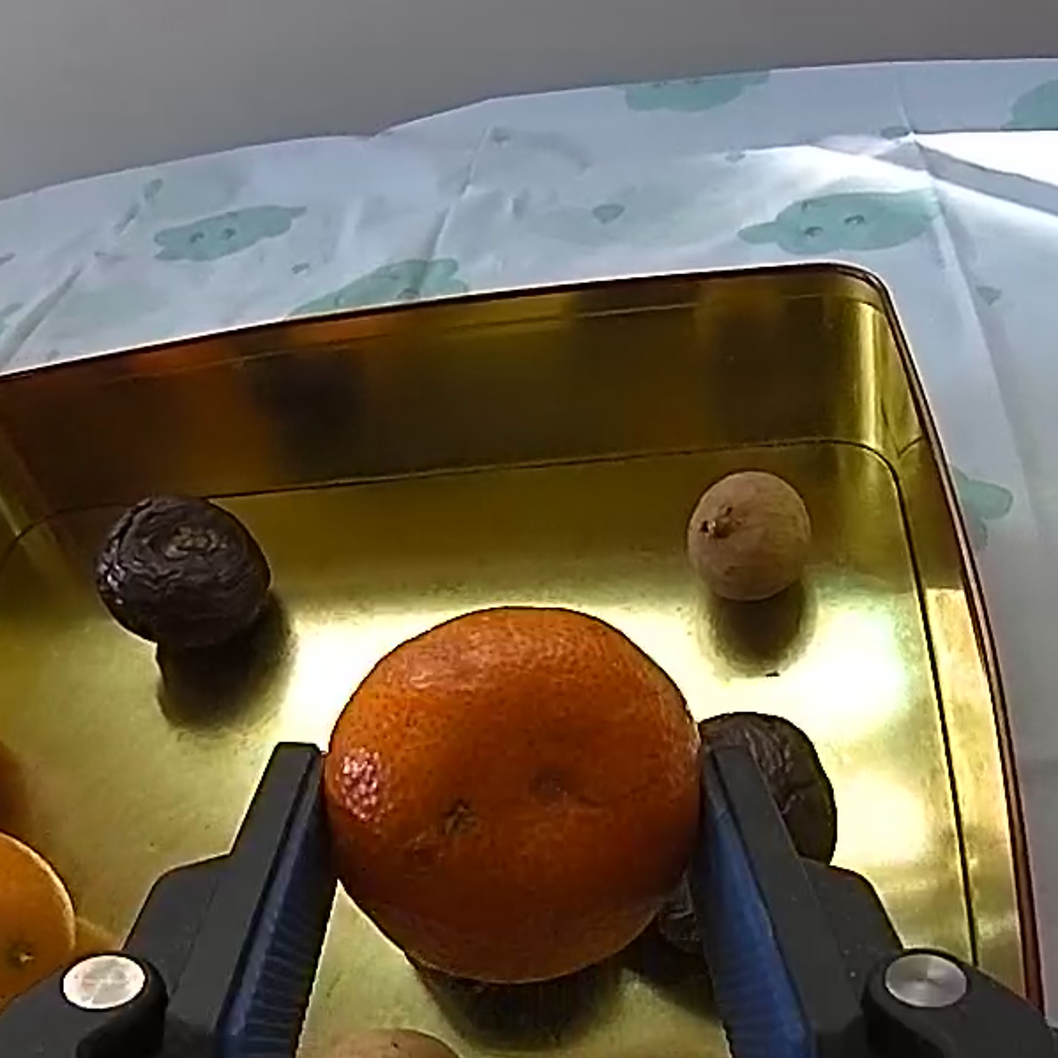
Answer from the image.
Sweeping a sheet leftward across the whole view, which ends up covered first: the wrinkled dark fruit at (179,567) or the large orange at (513,760)?
[a] the wrinkled dark fruit
[b] the large orange
-> b
If I exchange the positions of the large orange at (513,760) and the wrinkled dark fruit at (179,567), which way does the large orange at (513,760) travel in this photo, right or left?
[a] left
[b] right
-> a
If a function returns true when its first argument is nearer the camera, does `check(the wrinkled dark fruit at (179,567), the large orange at (513,760))` return true?
[a] no
[b] yes
-> a
Which of the wrinkled dark fruit at (179,567) or the large orange at (513,760) would a ball rolled straight from the camera at constant speed take longer to hit, if aimed at each in turn?
[a] the large orange
[b] the wrinkled dark fruit
-> b
